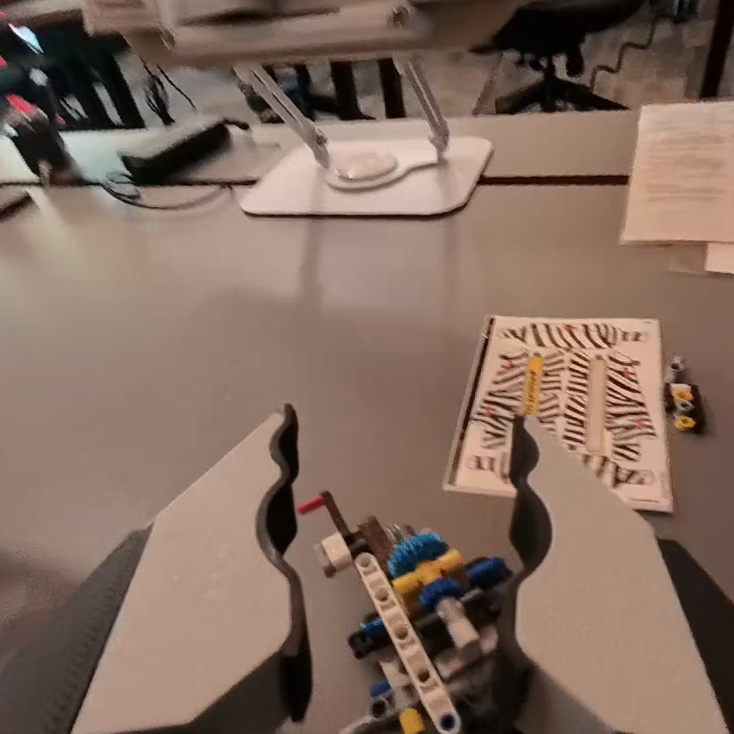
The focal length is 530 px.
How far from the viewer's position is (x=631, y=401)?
280mm

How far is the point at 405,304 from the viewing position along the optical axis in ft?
1.292

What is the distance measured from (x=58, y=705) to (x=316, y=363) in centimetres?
30.1

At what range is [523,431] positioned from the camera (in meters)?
0.118

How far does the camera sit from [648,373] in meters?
0.293

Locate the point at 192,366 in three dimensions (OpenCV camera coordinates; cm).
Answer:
(-11.7, 0.4, 38.1)

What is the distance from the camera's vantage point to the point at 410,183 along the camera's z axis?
54.1cm

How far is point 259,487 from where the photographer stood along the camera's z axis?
0.328 feet

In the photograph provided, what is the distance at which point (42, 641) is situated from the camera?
0.070 metres

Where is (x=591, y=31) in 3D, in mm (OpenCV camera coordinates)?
(815, -1162, 2089)

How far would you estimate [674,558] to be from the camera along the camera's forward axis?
0.079m

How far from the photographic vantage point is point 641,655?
0.203 feet

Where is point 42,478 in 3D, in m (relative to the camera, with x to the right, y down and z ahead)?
(-0.189, 0.069, 0.321)
